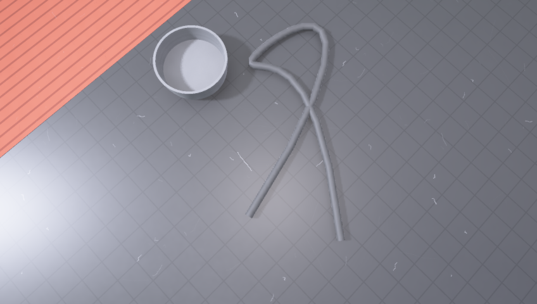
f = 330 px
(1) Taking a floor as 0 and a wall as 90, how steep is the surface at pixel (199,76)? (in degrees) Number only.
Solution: 0
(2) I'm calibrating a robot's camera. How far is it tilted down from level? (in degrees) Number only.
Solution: 79
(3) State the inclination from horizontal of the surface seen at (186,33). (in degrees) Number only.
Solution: 84
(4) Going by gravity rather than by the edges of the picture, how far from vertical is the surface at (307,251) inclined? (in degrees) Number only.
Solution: 90
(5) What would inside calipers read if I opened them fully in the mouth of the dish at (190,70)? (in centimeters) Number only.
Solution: 6
